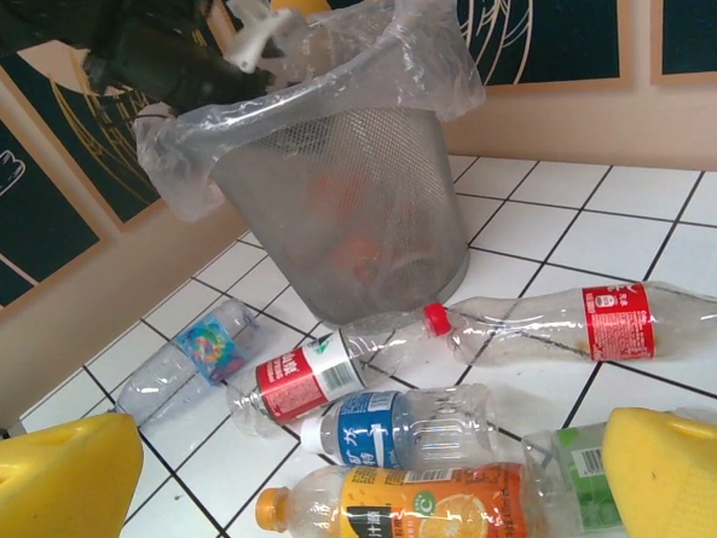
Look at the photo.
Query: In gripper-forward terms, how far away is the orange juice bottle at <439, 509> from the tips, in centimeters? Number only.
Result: 13.1
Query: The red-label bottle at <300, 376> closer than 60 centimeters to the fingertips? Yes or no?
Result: yes
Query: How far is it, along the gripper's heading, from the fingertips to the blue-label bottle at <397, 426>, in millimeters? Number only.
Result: 200
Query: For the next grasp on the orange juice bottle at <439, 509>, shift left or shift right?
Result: right
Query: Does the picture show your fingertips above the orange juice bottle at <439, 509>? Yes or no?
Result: yes
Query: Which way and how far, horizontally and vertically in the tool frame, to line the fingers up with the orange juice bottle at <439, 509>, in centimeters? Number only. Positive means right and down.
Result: [4.8, 20.4]
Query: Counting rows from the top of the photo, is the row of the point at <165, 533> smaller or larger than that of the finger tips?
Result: larger
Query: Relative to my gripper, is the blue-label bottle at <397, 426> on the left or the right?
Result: right
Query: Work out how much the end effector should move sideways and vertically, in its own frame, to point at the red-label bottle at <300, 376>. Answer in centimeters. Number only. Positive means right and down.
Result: [-5.8, 21.9]
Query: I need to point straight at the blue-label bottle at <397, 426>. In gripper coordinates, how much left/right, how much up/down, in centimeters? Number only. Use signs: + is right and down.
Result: [2.5, 20.2]
